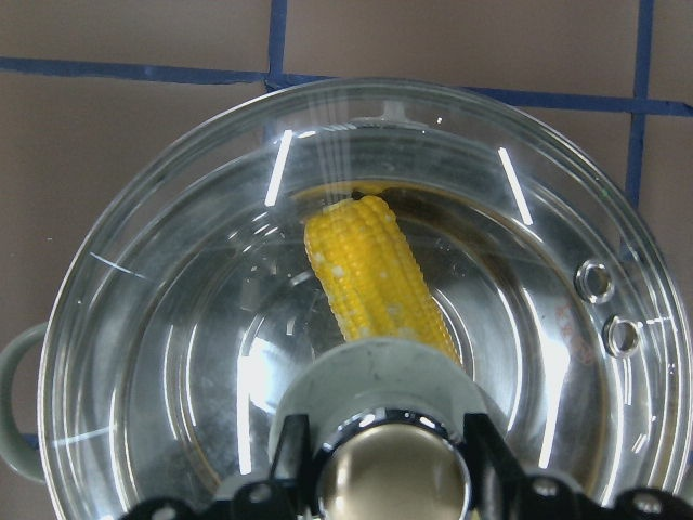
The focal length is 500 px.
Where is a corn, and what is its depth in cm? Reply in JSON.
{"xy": [374, 272], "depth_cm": 22.8}
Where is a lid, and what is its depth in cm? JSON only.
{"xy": [164, 326], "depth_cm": 21.1}
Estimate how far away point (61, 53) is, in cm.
30.7
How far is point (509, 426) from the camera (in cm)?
27.1
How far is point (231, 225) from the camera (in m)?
0.216
